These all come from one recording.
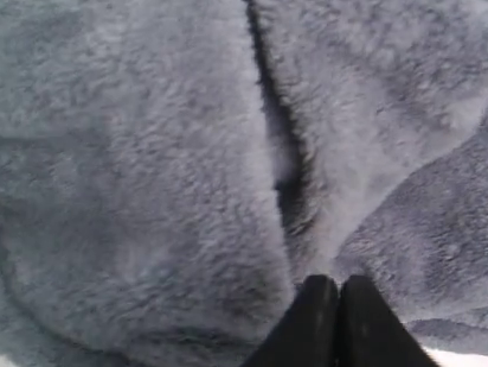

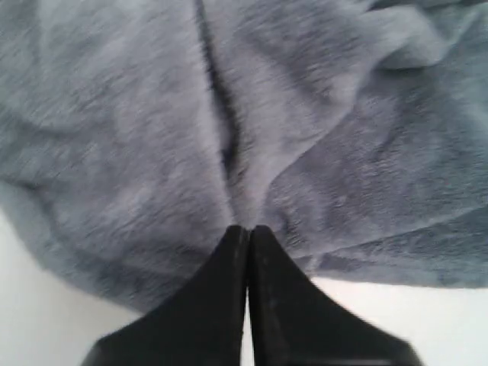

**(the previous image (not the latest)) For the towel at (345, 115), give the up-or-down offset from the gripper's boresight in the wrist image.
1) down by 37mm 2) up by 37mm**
2

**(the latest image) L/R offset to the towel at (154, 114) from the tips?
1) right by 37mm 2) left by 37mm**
2

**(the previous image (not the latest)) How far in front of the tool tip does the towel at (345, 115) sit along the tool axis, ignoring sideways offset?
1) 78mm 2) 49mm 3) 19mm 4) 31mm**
2

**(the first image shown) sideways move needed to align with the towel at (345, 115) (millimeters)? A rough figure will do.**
right by 3mm

